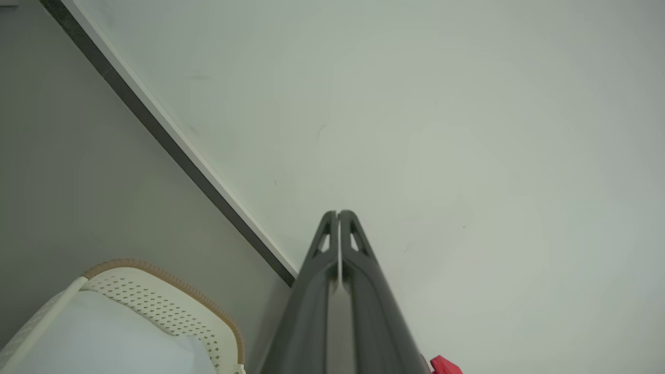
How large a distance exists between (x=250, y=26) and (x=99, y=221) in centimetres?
45.2

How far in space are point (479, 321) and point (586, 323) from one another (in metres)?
0.40

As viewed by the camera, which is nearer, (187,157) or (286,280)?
(187,157)

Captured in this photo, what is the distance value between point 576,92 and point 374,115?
1.310ft

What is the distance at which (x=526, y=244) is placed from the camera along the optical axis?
709 mm

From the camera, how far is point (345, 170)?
0.62 m

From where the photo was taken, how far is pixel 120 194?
49.4cm

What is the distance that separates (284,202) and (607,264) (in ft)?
3.21

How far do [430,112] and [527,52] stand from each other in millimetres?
195

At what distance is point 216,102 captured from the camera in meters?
0.55

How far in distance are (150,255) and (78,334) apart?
0.20 meters

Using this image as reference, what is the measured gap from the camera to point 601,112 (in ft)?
1.62

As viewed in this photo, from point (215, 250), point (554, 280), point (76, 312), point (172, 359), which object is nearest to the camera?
point (76, 312)

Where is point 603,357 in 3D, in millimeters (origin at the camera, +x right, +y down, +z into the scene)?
(1189, 700, 1028)

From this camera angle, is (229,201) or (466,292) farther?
(466,292)

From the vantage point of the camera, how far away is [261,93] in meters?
0.53

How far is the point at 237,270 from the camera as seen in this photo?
71.0cm

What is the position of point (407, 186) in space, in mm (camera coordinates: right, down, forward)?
(187, -30, 637)

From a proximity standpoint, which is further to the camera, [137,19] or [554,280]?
[554,280]

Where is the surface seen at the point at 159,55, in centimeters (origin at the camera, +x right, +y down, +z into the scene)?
(-35.4, -29.2, 50.4)

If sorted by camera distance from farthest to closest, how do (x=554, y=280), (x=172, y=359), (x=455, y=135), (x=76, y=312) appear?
(x=554, y=280) > (x=455, y=135) > (x=172, y=359) > (x=76, y=312)

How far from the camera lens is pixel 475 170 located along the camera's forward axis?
595 mm

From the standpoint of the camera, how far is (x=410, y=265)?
0.79 m
